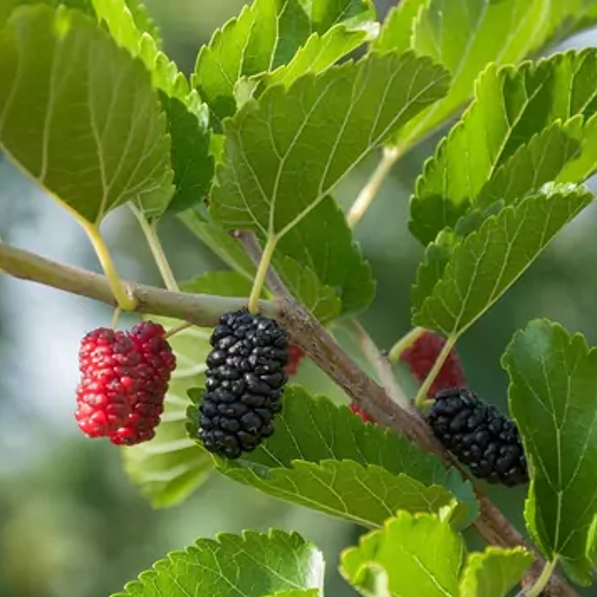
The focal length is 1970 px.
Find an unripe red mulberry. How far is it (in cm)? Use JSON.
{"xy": [123, 383], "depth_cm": 32.7}
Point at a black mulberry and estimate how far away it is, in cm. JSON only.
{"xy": [242, 383], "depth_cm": 32.4}
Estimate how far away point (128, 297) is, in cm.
32.3
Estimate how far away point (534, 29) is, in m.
0.39
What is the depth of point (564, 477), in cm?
33.3
